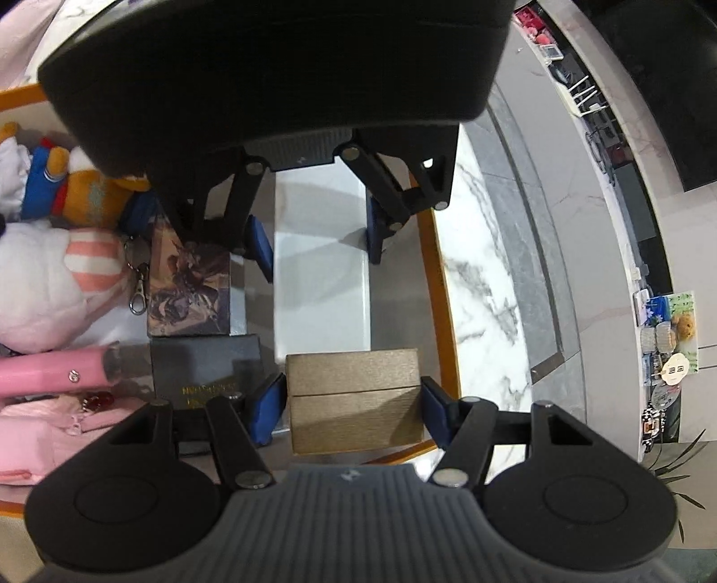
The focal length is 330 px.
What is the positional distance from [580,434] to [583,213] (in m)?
1.66

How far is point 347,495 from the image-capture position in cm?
5.2

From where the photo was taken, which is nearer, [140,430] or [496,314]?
[140,430]

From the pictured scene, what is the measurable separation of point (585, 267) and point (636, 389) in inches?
23.38

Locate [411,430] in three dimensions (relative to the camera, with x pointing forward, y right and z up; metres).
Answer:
(0.118, 0.020, -0.047)

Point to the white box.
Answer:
(321, 278)

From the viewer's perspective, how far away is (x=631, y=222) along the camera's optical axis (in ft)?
3.56

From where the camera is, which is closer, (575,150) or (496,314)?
(496,314)

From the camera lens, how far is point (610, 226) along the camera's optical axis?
114.6cm

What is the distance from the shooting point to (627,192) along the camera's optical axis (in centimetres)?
110.8

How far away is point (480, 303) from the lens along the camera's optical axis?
1.159ft

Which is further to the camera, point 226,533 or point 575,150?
point 575,150

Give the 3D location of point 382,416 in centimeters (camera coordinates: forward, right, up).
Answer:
(11.8, 0.9, -4.1)

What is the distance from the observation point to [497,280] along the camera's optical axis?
0.37 m

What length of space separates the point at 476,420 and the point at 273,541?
0.06 meters

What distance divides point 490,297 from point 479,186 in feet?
0.49

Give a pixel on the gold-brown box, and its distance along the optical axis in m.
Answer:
(354, 399), 0.118 m

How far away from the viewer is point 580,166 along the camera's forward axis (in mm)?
1269

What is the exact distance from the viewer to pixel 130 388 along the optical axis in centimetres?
18.4
